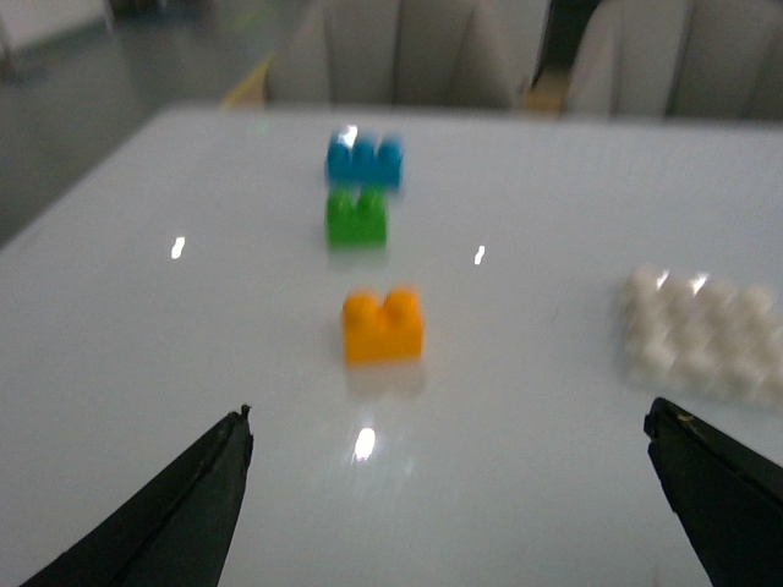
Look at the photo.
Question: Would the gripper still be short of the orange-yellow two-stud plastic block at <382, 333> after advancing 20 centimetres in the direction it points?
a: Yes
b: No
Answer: a

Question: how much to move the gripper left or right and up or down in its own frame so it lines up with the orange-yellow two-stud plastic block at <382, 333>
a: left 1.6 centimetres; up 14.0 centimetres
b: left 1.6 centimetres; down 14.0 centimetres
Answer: b

